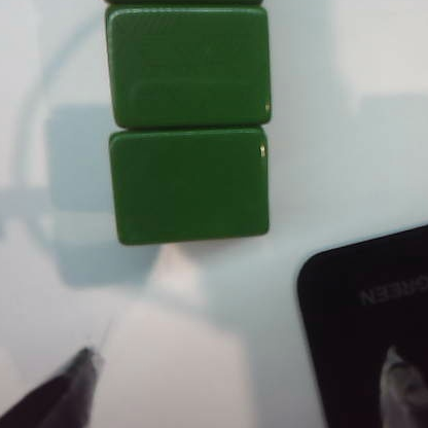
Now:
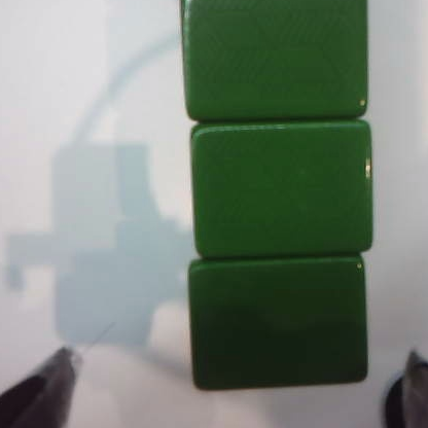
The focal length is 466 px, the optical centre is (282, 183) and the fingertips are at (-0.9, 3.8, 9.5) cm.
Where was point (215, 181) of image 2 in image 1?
[129, 58]
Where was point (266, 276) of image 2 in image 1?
[179, 144]
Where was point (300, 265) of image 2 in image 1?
[208, 135]
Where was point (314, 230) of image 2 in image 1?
[220, 104]
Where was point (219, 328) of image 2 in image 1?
[138, 189]
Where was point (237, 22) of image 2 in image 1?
out of view
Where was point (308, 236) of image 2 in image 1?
[214, 109]
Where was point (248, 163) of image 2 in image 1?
[159, 41]
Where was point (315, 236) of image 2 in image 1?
[221, 109]
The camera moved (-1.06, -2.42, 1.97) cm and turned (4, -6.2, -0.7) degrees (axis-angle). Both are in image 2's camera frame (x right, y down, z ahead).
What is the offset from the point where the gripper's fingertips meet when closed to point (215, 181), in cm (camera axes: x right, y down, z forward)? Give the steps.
In image 1: (129, 58)
Lens distortion: small
Without the rotation = (129, 58) rotated by (-4, 6.2, 0.7) degrees = (186, 94)
Shift in y = 94 − 181 = -87 px
Pixels from centre = 94 − 183 = -89 px
Depth = (focal length × move down − pixels from centre × move ahead) / shift = (466 × (-2.42) − (-89) × 1.97) / (-87) = (-1127.72 − (-175.33)) / (-87) = -952.39 / (-87) = 10.9 cm
Right of the camera = (x − centre x) × depth / focal length = (215 − 282) × 10.9 / 466 = -1.6 cm
Down from the camera = (y − centre y) × depth / focal length = (181 − 183) × 10.9 / 466 = 0.0 cm
From the fingertips = (right, down, depth) − fingertips = (-1.6, 0.0, 10.9) − (-0.9, 3.8, 9.5) = (-0.7, -3.8, 1.4) cm
Between the fingers? no
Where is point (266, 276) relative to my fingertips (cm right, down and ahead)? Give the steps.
In image 1: (179, 144)
Lens distortion: small
Without the rotation = (179, 144) rotated by (-4, 6.2, 0.7) degrees = (231, 176)
Shift in y = 176 − 276 = -100 px
Pixels from centre = 176 − 183 = -7 px
Depth = (focal length × move down − pixels from centre × move ahead) / shift = (466 × (-2.42) − (-7) × 1.97) / (-100) = (-1127.72 − (-13.79)) / (-100) = -1113.93 / (-100) = 11.1 cm
Right of the camera = (x − centre x) × depth / focal length = (266 − 282) × 11.1 / 466 = -0.4 cm
Down from the camera = (y − centre y) × depth / focal length = (276 − 183) × 11.1 / 466 = 2.2 cm
From the fingertips = (right, down, depth) − fingertips = (-0.4, 2.2, 11.1) − (-0.9, 3.8, 9.5) = (0.5, -1.6, 1.6) cm
Between the fingers? no
